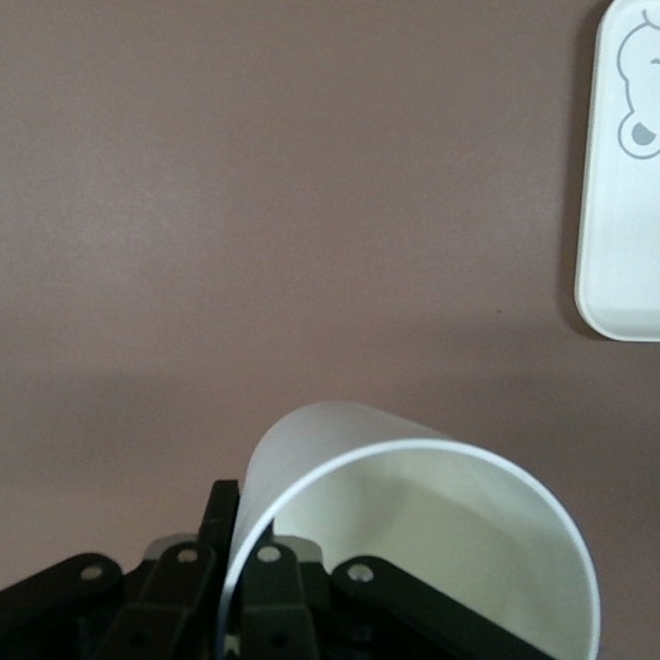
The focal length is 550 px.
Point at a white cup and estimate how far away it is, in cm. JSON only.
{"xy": [352, 478], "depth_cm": 20.6}
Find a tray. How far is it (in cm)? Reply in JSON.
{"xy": [652, 241], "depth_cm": 35.3}
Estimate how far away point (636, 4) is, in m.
0.34
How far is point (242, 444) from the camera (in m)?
0.38
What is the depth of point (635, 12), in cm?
34.0
